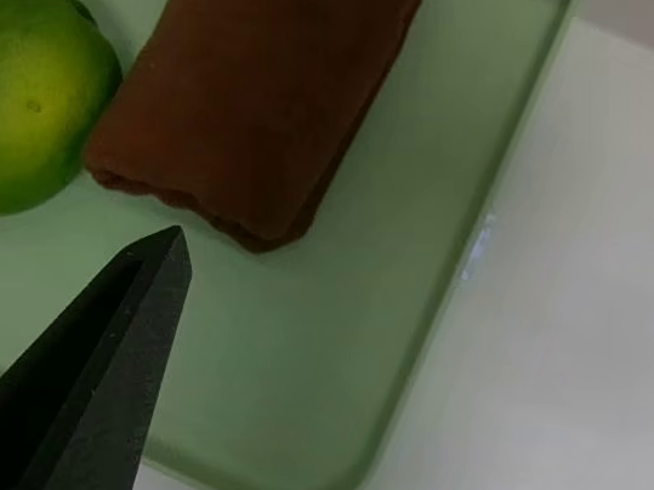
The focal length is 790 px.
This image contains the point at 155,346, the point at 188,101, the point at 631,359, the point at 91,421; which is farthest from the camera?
the point at 631,359

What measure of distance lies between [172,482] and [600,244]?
18.9 centimetres

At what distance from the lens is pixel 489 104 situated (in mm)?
310

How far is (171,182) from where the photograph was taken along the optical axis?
0.862 feet

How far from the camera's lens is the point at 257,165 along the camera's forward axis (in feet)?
0.87

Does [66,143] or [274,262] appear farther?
[274,262]

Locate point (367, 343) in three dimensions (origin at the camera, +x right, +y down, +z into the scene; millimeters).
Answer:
(16, 38, 303)

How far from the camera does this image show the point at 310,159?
0.28 meters

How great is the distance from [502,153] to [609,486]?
13.5 cm

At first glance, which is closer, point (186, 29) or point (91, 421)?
point (91, 421)

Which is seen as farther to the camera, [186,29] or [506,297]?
[506,297]

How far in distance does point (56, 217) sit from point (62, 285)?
0.03 metres

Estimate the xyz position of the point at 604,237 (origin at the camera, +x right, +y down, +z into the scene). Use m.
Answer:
(0.109, -0.003, 0.299)

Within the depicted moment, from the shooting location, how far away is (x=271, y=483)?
30.0 centimetres

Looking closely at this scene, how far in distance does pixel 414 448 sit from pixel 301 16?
0.530 ft

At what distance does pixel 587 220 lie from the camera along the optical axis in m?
0.30

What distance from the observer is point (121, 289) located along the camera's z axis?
0.10 m

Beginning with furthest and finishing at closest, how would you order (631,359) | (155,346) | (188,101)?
1. (631,359)
2. (188,101)
3. (155,346)

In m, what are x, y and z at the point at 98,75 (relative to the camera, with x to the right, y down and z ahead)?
(-0.077, -0.058, 0.286)

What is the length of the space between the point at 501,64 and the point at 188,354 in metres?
0.17

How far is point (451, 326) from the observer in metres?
0.30

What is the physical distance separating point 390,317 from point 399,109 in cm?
8.2

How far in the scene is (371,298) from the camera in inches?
12.00
